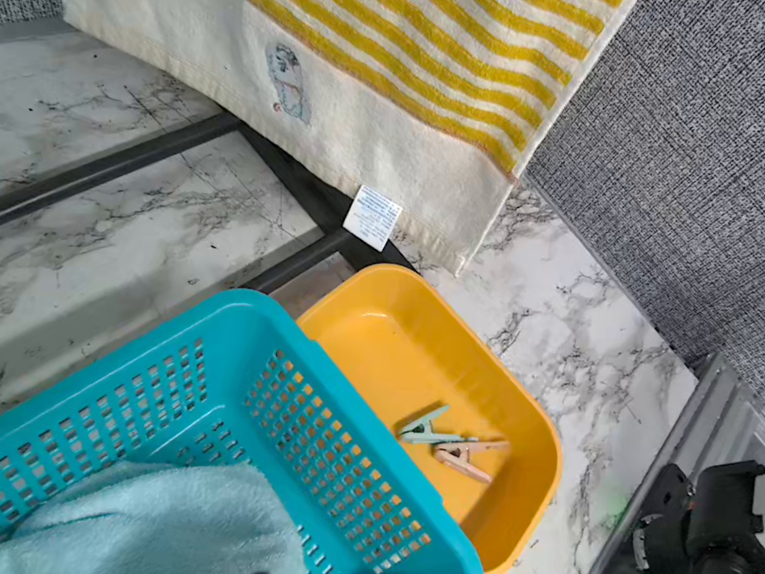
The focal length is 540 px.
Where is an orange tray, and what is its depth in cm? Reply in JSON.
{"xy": [413, 359], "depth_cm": 52.1}
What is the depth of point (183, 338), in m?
0.34
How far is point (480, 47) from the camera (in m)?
0.30
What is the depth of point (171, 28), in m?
0.36
